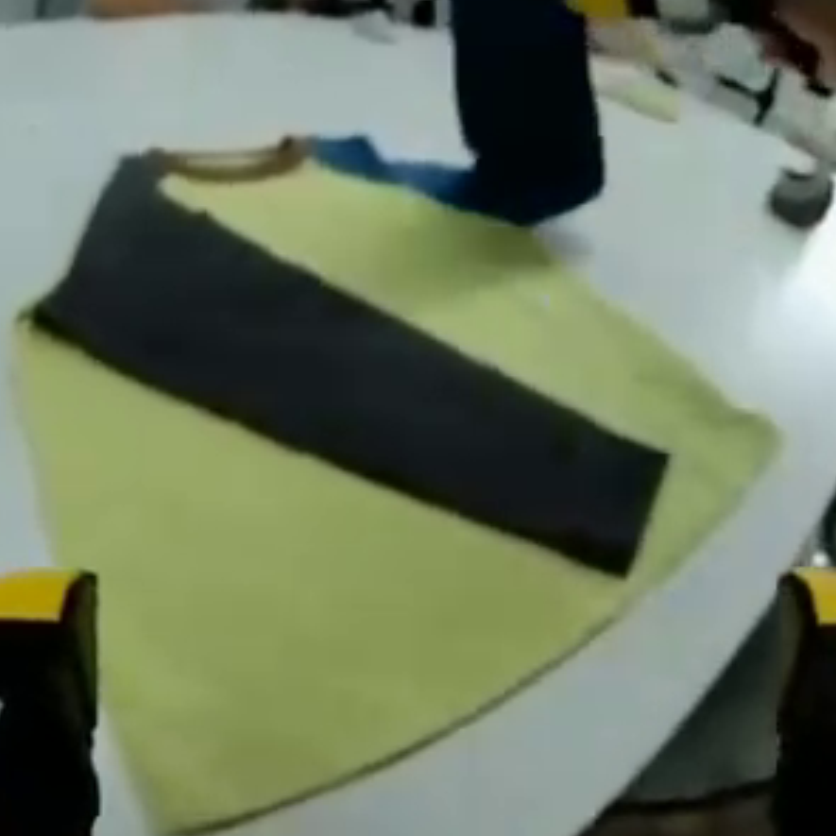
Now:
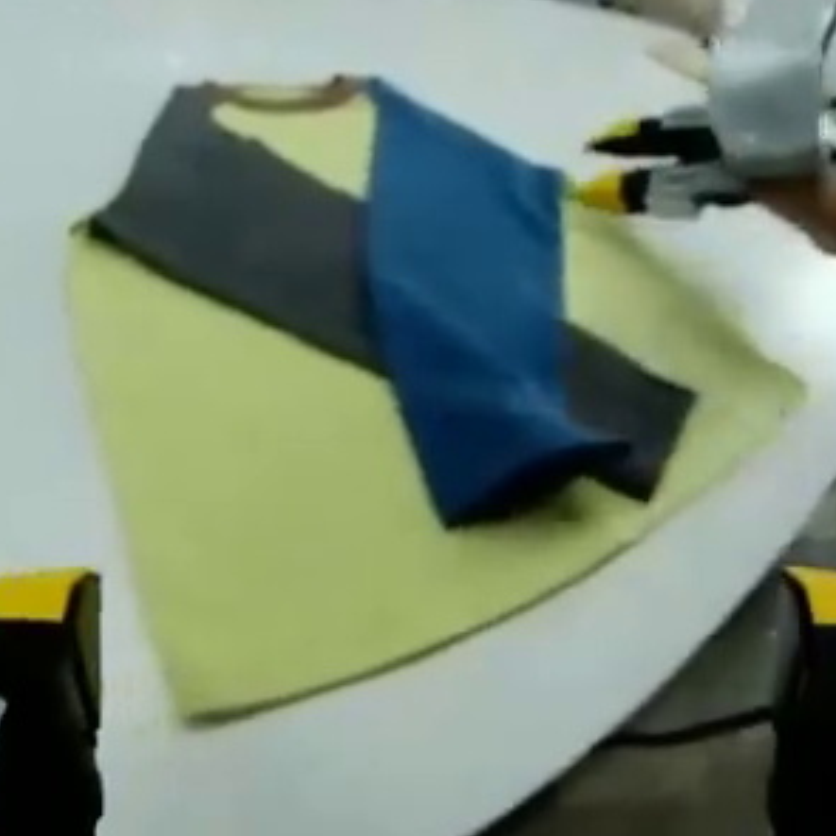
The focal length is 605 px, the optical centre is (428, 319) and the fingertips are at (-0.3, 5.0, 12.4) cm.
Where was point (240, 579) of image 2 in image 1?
[209, 684]
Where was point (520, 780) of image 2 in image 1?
out of view
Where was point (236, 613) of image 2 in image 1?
[208, 720]
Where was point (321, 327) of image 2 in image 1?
[277, 415]
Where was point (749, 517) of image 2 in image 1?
[732, 575]
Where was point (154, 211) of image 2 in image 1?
[99, 297]
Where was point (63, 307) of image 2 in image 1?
[10, 401]
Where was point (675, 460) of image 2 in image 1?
[652, 529]
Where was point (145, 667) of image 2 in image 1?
[116, 777]
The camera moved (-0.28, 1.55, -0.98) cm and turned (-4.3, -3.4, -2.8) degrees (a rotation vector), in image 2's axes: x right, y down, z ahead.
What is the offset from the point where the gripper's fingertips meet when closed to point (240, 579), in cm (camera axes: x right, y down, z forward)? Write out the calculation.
Same point in image 1: (209, 684)
Lens distortion: too large to triangulate
Depth by eye: about 17.9 cm
Right of the camera: about -6.2 cm
Down from the camera: about 8.6 cm
From the fingertips = (right, down, depth) - fingertips = (-6.2, 8.6, 17.9) - (-0.3, 5.0, 12.4) = (-5.9, 3.6, 5.5) cm
Would the fingertips close on that exact spot? no
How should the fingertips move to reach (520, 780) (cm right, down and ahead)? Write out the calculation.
Same point in image 1: out of view, so can't triangulate
Depth by eye: about 14.6 cm
Right of the camera: about 2.9 cm
Down from the camera: about 14.4 cm
From the fingertips = (right, down, depth) - fingertips = (2.9, 14.4, 14.6) - (-0.3, 5.0, 12.4) = (3.2, 9.4, 2.2) cm
Would the fingertips close on that exact spot? no
